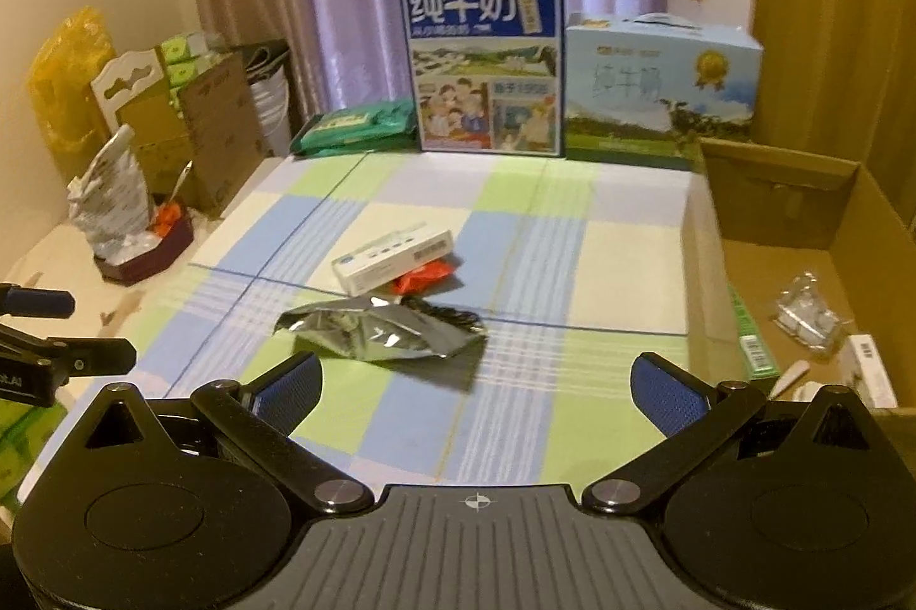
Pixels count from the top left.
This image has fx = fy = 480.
From the image, estimate how long the white carton located at (388, 257) really is. (Unit: millimeters) No need to be exact. 124
between the white carton located at (388, 257) and the green packet located at (381, 125) which is further from camera green packet
Please report the distance between the lens and the cardboard box located at (216, 131). (Unit: millimeters) No need to be exact. 1207
